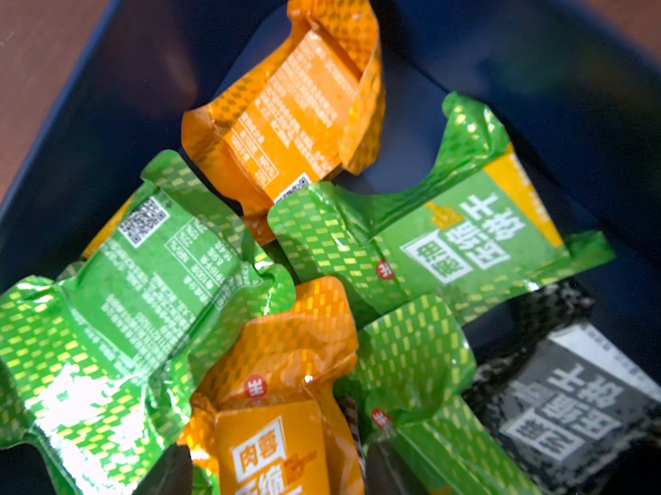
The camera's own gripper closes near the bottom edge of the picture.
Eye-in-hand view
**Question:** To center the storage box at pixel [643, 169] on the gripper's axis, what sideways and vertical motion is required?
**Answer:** 8 centimetres to the right, 7 centimetres up

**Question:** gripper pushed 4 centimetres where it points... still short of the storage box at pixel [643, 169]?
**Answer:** no

